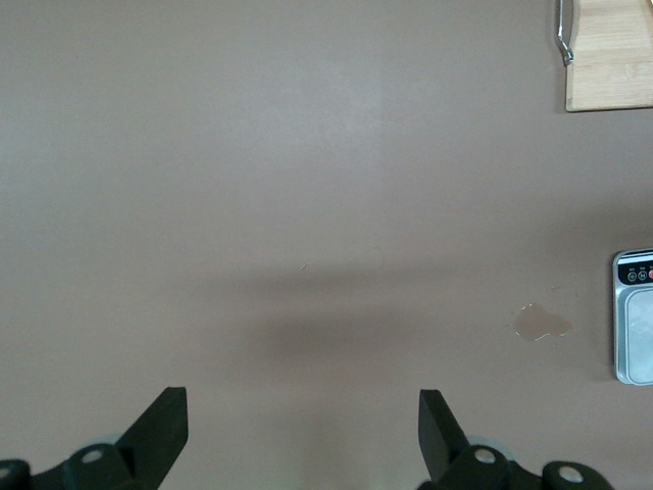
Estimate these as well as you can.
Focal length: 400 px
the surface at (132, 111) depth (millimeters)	549
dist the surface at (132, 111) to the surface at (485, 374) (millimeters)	646
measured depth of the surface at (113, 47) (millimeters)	536
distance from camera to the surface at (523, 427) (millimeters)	620
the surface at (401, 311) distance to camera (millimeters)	592
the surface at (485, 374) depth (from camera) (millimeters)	606
